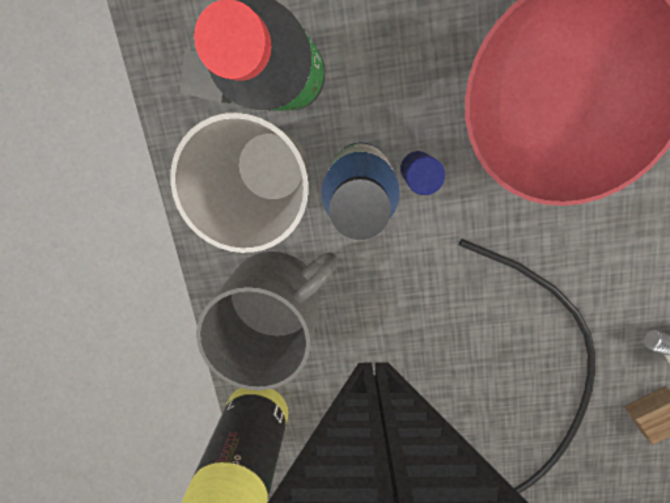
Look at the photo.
* **the bottle at (360, 194) z distance from camera:** 8 inches
* **the bottle at (241, 451) lateral offset from the fingertips:** left: 3 inches
* **TCP approach distance the surface at (533, 245):** 9 inches
* **sideways and up-down gripper shift to the bowl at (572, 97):** right: 6 inches and up: 4 inches
* **the cup at (240, 182) ahead of fingertips along the gripper's axis:** 9 inches
* **the bottle at (247, 51) separation from fingertips:** 6 inches
